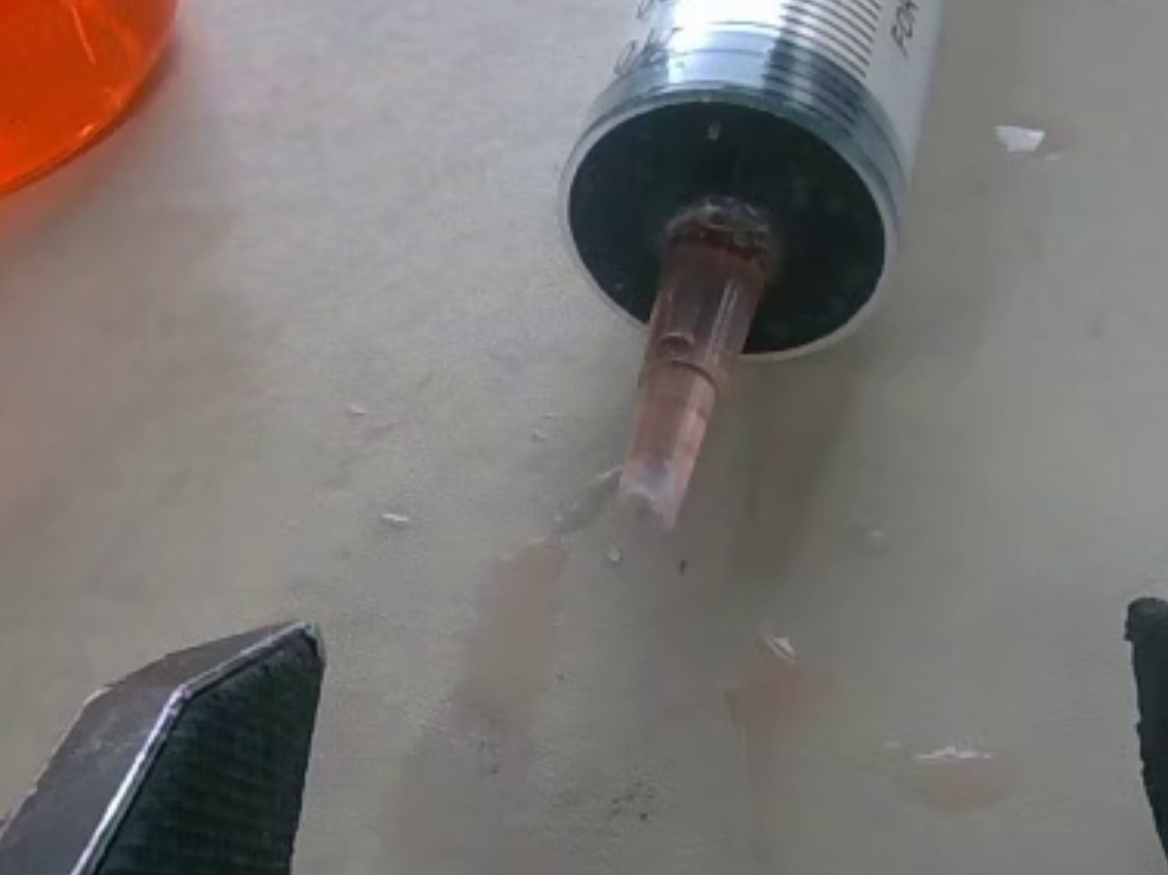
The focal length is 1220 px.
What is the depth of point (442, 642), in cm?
12.4
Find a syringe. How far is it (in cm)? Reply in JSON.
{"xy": [738, 170], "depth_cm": 11.6}
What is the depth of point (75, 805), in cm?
6.8
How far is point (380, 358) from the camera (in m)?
0.144
